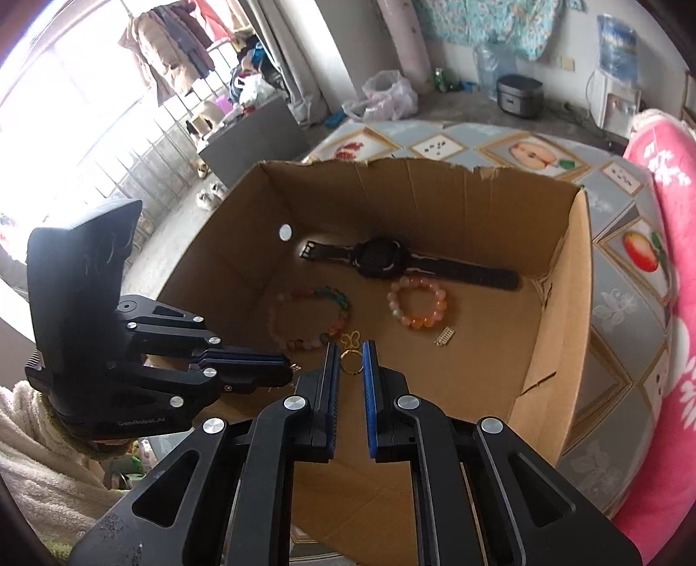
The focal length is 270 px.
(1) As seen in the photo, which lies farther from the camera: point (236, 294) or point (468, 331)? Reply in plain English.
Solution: The more distant is point (236, 294).
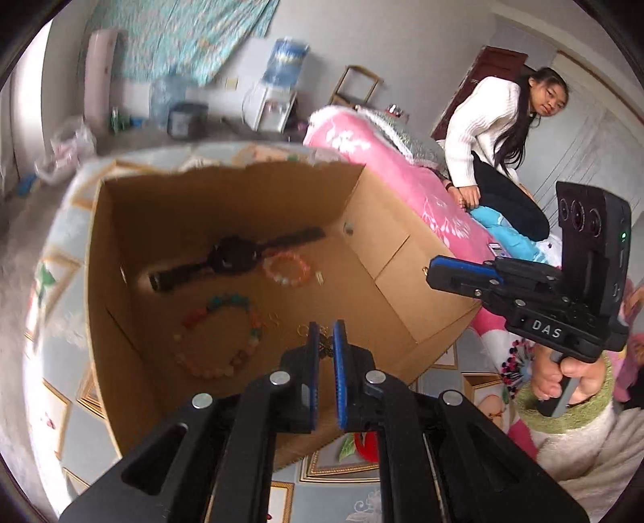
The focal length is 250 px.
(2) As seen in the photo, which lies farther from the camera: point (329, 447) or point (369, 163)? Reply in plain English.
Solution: The more distant is point (369, 163).
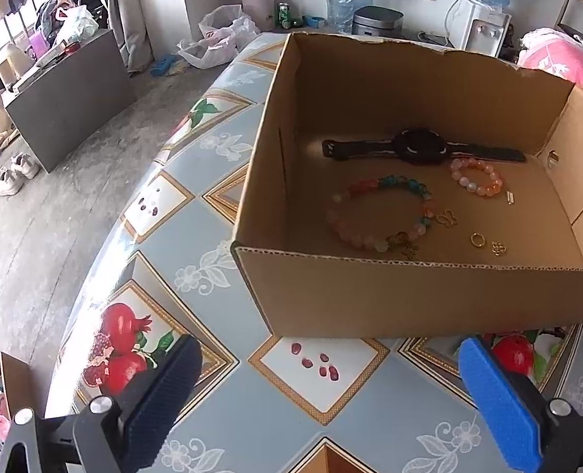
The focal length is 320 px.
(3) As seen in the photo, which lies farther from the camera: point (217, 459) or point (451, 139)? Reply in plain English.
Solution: The more distant is point (451, 139).
